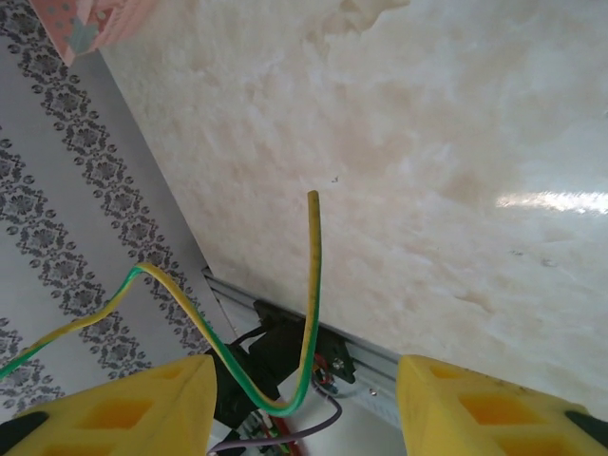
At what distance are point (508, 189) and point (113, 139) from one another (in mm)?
643

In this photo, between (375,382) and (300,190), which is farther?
(375,382)

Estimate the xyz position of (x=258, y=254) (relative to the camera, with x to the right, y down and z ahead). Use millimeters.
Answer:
(-59, 29, 486)

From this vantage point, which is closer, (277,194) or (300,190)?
(300,190)

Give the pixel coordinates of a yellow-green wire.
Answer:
(312, 275)

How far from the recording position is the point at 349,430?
1.828ft

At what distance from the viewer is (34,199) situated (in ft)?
1.924

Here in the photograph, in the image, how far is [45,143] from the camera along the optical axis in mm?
589

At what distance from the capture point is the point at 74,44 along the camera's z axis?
0.347 metres

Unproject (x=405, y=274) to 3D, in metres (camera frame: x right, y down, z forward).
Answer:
(0.077, 0.032, 0.284)

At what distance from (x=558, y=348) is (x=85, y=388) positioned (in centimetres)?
70.9

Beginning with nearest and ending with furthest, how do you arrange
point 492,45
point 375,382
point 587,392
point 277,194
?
point 492,45 → point 587,392 → point 277,194 → point 375,382

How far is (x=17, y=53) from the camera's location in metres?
0.561

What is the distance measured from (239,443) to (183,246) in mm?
419

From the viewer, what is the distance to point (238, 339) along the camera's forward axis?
1.628ft

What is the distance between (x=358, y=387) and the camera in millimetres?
455

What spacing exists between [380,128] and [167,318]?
24.59 inches

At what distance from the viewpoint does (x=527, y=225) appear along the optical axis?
0.192m
